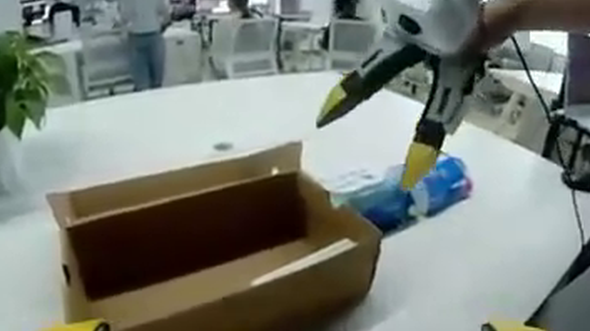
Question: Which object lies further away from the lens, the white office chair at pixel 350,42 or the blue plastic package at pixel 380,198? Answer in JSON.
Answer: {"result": "white office chair"}

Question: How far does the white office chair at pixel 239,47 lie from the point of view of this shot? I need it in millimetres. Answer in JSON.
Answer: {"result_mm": 2869}

